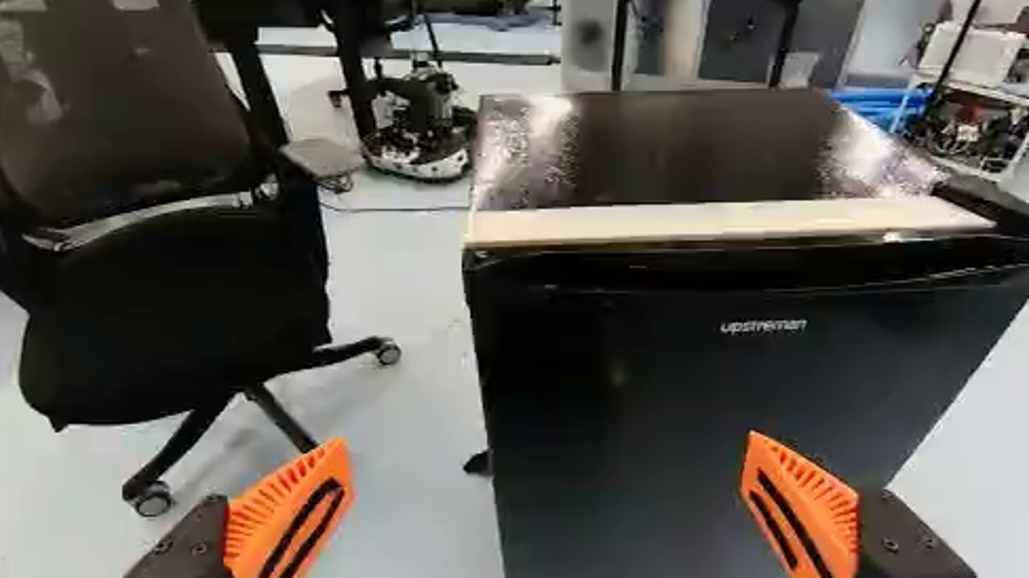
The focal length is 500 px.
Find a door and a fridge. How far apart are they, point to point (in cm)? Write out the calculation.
Door: pixel (665, 393), depth ~ 44.2 cm
Fridge: pixel (686, 148), depth ~ 50.2 cm
Gap in the image plane ~ 24.1 cm
Depth gap = 50.2 - 44.2 = 6.0 cm
Total distance = sqrt(gap in the image plane**2 + depth gap**2) = sqrt(24.1**2 + 6.0**2) = 24.8 cm
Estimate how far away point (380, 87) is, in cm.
269.7
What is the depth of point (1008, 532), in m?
1.016
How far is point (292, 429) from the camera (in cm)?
108.1
